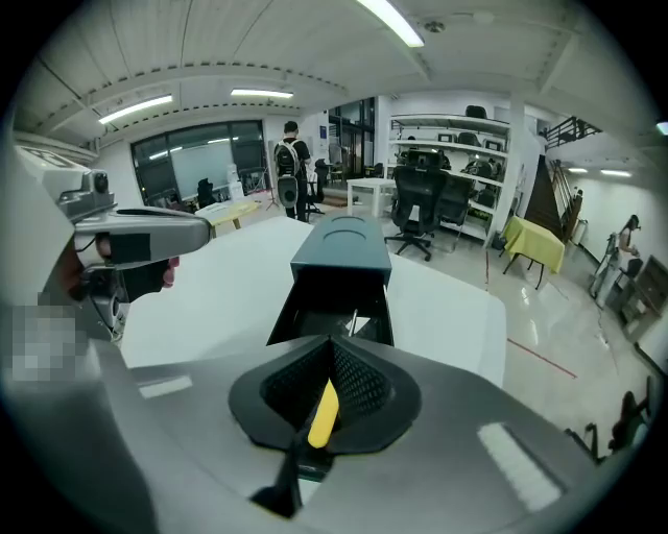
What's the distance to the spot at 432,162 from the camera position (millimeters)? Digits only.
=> 1115
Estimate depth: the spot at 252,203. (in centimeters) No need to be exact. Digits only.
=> 126
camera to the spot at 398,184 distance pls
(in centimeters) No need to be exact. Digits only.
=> 142
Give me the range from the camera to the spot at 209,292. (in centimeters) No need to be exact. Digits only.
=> 29
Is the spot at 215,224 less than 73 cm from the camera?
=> nope
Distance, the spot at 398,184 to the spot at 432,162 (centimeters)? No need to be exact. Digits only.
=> 39
